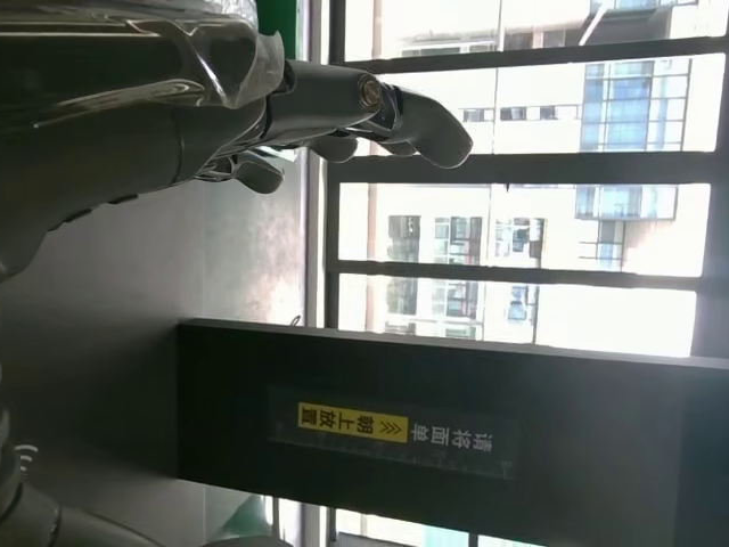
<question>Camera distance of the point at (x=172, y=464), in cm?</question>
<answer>Around 39.1cm</answer>
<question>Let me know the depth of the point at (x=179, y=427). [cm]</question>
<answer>Around 38.3cm</answer>
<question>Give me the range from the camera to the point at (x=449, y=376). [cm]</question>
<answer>Around 32.6cm</answer>
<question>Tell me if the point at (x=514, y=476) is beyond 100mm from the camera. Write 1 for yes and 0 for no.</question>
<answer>1</answer>
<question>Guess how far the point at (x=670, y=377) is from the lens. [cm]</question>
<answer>Around 29.2cm</answer>
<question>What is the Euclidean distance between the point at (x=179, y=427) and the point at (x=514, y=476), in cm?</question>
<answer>Around 25.1cm</answer>
